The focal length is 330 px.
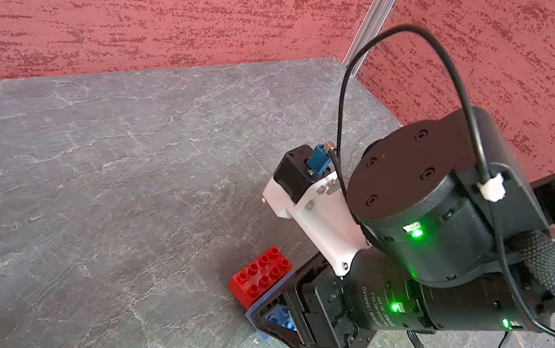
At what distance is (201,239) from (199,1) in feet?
1.143

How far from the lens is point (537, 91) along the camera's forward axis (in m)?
0.617

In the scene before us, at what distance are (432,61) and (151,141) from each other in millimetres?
617

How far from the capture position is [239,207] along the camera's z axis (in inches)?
16.69

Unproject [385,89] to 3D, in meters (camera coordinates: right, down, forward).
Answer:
(0.267, -0.188, 0.841)

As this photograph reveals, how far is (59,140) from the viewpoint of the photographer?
393mm

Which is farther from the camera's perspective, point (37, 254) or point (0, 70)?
point (0, 70)

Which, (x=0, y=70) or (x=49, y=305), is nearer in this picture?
(x=49, y=305)

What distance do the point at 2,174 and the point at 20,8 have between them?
0.189m

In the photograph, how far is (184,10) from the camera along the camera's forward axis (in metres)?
0.527

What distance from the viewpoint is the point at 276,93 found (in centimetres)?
63.9

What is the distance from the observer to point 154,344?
0.922 ft

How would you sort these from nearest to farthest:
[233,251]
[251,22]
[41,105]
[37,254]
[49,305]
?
[49,305], [37,254], [233,251], [41,105], [251,22]

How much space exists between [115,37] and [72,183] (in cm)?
22.7

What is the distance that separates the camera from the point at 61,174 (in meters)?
0.364

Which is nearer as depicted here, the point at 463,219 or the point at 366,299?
the point at 463,219

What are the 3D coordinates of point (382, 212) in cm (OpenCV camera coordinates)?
(4.6, 1.7, 14.5)

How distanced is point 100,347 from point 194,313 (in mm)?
84

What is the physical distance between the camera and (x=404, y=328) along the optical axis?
0.209 m

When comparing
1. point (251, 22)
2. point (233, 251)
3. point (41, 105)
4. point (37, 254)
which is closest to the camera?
point (37, 254)

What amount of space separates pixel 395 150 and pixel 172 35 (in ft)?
1.552

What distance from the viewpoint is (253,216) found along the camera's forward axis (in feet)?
1.386

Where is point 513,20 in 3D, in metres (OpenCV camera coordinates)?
(0.428, -0.255, 0.631)
